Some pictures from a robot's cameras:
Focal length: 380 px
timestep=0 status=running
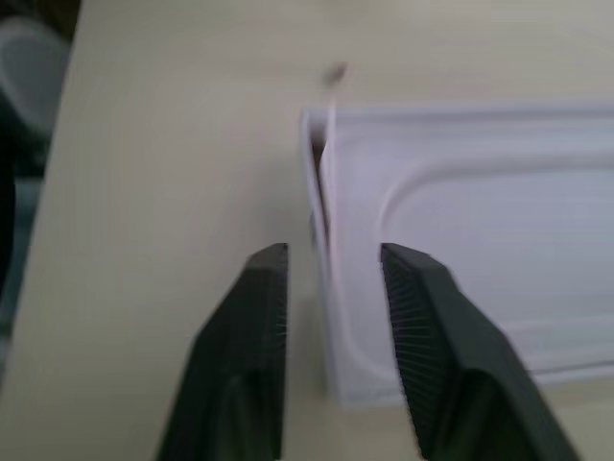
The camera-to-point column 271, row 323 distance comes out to 66 millimetres.
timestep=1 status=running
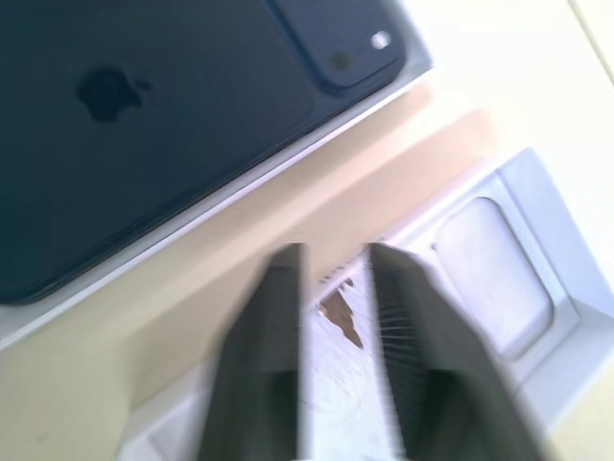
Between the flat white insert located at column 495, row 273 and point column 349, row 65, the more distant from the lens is the flat white insert located at column 495, row 273.
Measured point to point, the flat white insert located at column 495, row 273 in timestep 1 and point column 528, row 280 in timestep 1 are 22 millimetres apart.
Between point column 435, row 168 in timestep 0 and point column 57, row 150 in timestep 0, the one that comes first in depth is point column 435, row 168 in timestep 0.
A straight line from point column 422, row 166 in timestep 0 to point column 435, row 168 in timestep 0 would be 5 millimetres long.
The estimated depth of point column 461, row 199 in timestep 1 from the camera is 183 millimetres.
